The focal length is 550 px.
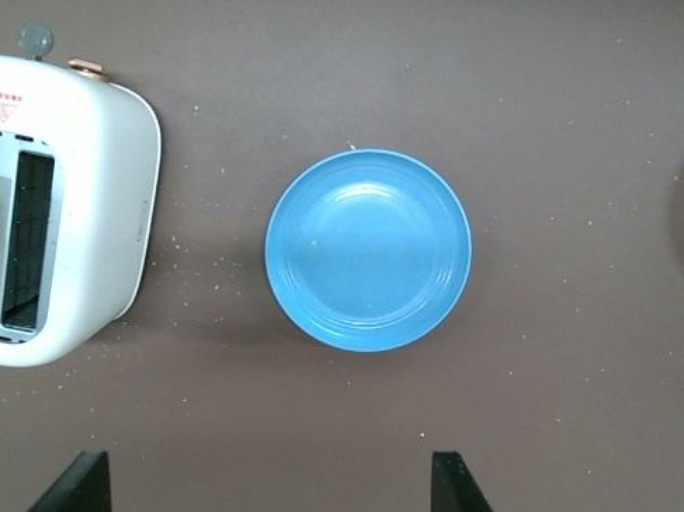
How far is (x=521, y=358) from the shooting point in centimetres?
58.2

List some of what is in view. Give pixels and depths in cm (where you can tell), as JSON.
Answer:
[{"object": "toaster", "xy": [42, 243]}, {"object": "blue plate", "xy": [368, 248], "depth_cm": 54.3}]

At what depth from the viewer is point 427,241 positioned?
54.1cm

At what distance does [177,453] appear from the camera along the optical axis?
57.2 centimetres

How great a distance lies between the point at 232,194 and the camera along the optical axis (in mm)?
530

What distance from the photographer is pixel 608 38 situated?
533 millimetres

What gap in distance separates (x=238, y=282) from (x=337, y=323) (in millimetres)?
108

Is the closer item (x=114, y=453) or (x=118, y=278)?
(x=118, y=278)

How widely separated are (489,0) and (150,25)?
0.32 m

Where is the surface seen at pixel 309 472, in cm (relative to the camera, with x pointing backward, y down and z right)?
(-58.7, 23.5, -3.6)

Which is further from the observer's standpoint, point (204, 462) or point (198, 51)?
point (204, 462)

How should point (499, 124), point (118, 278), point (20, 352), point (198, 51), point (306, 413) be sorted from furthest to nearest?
point (306, 413), point (499, 124), point (198, 51), point (118, 278), point (20, 352)

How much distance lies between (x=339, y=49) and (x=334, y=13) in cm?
3.3

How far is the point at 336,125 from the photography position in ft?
1.73

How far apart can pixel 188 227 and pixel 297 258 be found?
0.367 feet

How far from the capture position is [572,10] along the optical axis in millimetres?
526

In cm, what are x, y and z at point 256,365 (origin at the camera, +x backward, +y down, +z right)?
(-56.2, 11.4, -9.0)

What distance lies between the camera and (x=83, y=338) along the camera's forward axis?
0.41m
